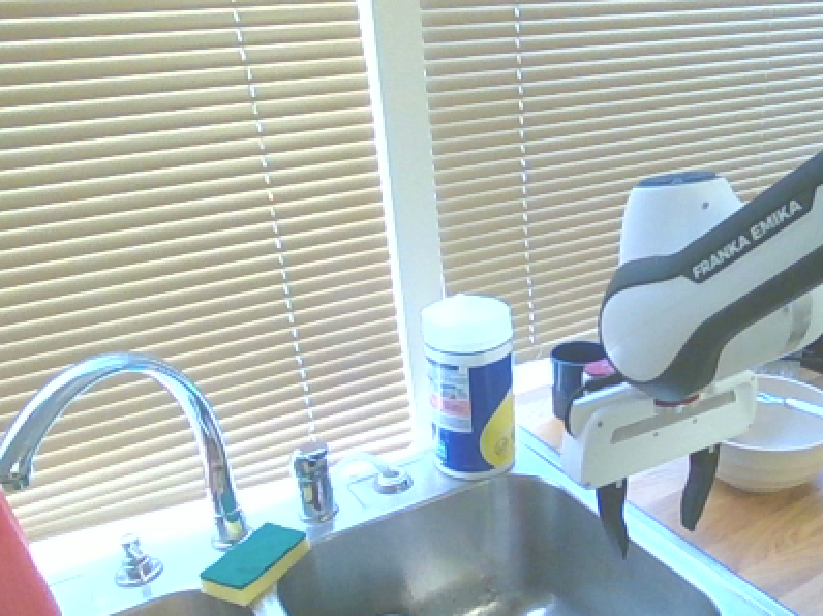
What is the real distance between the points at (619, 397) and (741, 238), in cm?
24.2
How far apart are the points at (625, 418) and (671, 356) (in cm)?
17.1
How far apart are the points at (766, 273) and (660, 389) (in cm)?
11.5
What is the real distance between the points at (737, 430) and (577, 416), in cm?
18.0
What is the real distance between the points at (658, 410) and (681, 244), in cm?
15.4
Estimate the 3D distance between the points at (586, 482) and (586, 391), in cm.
8.1
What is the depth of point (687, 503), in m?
0.799
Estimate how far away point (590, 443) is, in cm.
67.8
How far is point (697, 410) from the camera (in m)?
0.731
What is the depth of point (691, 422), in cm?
72.9
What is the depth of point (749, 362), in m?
0.562
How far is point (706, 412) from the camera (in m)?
0.734
